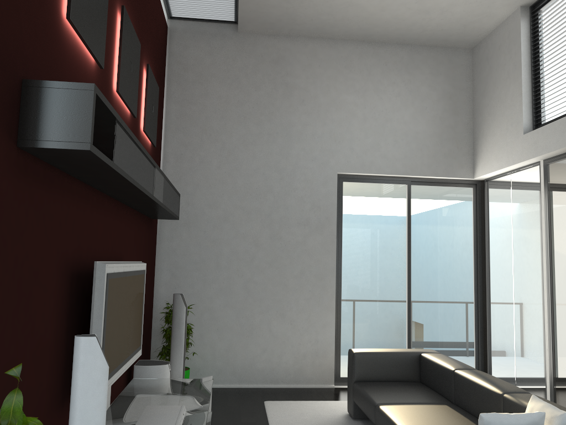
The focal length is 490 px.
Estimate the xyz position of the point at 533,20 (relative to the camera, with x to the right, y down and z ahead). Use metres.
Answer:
(2.84, -2.18, 5.56)

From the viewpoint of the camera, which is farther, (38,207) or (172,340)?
(172,340)

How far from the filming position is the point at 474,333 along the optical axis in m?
6.46

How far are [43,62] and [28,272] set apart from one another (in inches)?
39.4

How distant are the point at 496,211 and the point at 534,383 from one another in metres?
2.08

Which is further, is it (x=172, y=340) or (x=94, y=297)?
(x=172, y=340)

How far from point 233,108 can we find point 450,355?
4.27 metres

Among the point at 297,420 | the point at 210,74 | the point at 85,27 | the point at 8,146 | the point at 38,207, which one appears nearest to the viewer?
the point at 8,146

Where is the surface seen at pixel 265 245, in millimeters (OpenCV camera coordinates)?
(-219, 414, 6166)

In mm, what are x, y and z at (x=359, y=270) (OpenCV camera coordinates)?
(986, 750, 6361)

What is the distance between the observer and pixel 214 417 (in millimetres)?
4786

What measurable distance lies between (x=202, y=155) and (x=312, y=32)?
2.15 metres

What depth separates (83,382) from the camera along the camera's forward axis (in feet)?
7.09

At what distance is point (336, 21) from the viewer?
6071 mm

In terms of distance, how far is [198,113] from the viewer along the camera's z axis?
6248mm

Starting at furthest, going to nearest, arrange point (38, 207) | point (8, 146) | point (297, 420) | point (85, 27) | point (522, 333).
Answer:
point (522, 333) → point (297, 420) → point (85, 27) → point (38, 207) → point (8, 146)

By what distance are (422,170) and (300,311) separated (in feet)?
8.01

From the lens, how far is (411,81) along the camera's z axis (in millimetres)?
6586

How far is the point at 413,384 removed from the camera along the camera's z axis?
469 cm

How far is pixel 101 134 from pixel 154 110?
2.39m

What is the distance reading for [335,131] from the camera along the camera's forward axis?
6.41m

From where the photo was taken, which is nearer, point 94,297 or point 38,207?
point 38,207

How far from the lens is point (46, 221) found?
247cm
